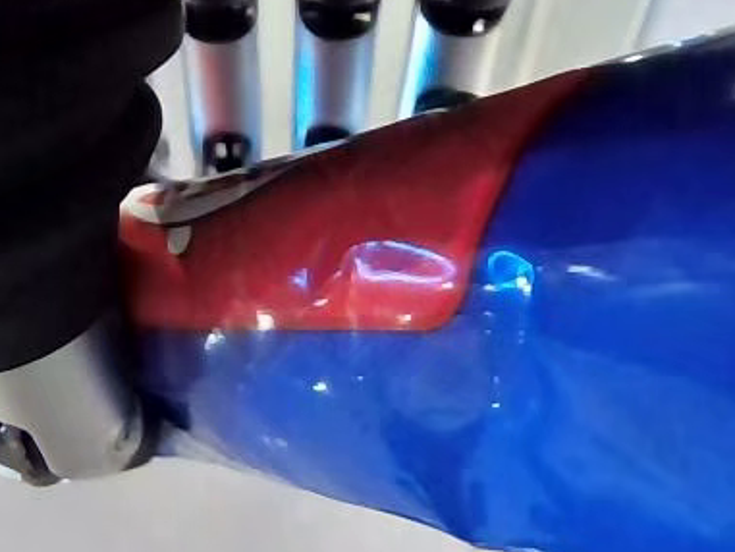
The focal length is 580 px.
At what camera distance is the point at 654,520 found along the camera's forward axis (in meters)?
0.06

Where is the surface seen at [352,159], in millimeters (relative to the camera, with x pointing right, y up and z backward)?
(-2, 15, -74)

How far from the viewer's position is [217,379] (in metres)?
0.09

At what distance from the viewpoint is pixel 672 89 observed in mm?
56

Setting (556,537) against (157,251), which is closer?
(556,537)

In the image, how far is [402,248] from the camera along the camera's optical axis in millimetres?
67

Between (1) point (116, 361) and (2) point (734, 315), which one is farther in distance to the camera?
(1) point (116, 361)

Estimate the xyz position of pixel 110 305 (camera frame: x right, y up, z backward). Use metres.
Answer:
(-0.036, -0.004, -0.080)

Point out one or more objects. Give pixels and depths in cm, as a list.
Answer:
- toothpaste tube (695, 261): 5.1 cm

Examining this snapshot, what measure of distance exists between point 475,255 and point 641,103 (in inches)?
0.85

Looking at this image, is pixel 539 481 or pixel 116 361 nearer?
pixel 539 481

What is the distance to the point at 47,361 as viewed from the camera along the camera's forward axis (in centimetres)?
7.4

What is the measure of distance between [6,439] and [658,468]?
0.09 m

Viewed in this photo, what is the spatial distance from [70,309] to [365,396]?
0.126ft

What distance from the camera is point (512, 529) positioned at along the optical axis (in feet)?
0.22

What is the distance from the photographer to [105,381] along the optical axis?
0.08m

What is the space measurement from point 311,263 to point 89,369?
0.04m

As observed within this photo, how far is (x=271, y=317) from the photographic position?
0.253ft
